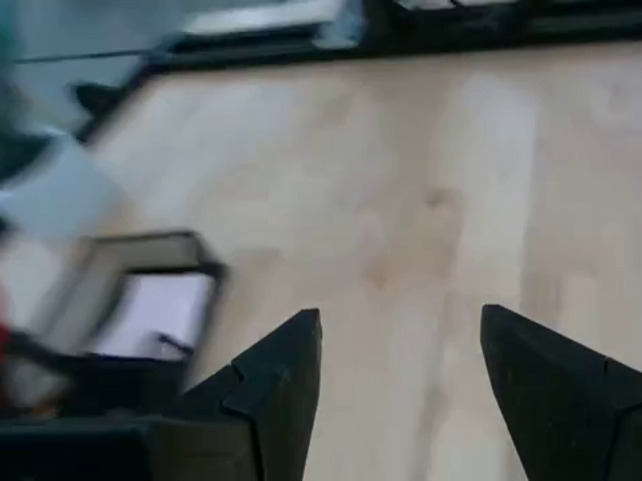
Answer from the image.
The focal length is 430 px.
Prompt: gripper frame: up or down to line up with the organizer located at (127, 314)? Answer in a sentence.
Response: To aim directly at the organizer located at (127, 314), the end effector must shift, in its own frame, down.

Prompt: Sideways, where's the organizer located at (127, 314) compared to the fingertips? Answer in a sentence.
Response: The lateral offset of the organizer located at (127, 314) from the gripper fingertips is 20.0 centimetres left.

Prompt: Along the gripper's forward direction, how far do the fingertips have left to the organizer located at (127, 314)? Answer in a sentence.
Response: Moving straight along its axis, the tool tip reaches the level of the organizer located at (127, 314) after 21.5 centimetres.

